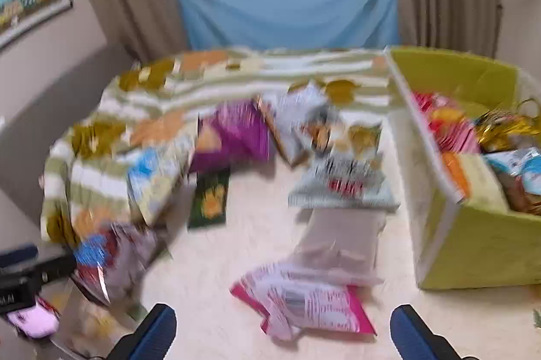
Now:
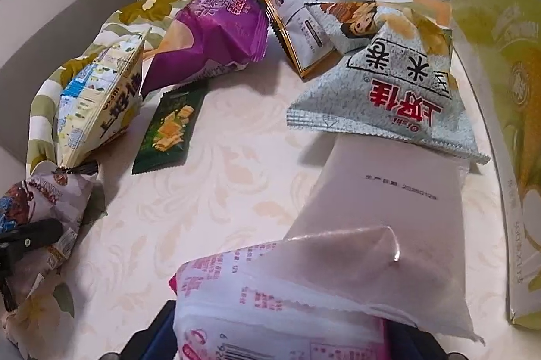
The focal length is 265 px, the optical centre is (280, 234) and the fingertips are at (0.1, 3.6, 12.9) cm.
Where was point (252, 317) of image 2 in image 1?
[287, 283]
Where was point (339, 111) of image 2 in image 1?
[314, 195]
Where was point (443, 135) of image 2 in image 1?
[370, 197]
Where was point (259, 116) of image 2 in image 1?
[267, 195]
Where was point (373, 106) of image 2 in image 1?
[330, 191]
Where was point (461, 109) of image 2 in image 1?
[382, 179]
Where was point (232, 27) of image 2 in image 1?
[247, 137]
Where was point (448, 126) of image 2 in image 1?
[373, 192]
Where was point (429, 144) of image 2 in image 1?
[362, 204]
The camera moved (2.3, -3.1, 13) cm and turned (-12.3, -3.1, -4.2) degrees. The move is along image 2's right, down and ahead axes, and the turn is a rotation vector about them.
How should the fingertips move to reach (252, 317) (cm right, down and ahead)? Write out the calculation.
Match in image 1: (287, 283)
Lens distortion: small
Corrected for the turn = (287, 283) rotated by (12.3, 3.1, 4.2) degrees = (300, 227)
Shift in y = 227 - 317 = -90 px
Pixels from centre = 227 - 234 = -7 px
Depth = (focal length * move down - pixels from centre * move ahead) / shift = (265 * (-3.1) - (-7) * 13) / (-90) = (-821.5 - (-91)) / (-90) = -730.5 / (-90) = 8.1 cm
Right of the camera ~ -0.9 cm
Down from the camera ~ 2.7 cm
From the fingertips = (right, down, depth) - fingertips = (-0.9, 2.7, 8.1) - (0.1, 3.6, 12.9) = (-1.0, -0.9, -4.8) cm
Between the fingers? no
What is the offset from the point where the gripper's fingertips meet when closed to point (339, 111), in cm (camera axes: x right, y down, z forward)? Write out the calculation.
Match in image 1: (314, 195)
Lens distortion: too large to triangulate
Estimated depth ~ 11.8 cm
Right of the camera ~ 2.9 cm
Down from the camera ~ -6.0 cm
From the fingertips = (right, down, depth) - fingertips = (2.9, -6.0, 11.8) - (0.1, 3.6, 12.9) = (2.8, -9.6, -1.1) cm
Between the fingers? no
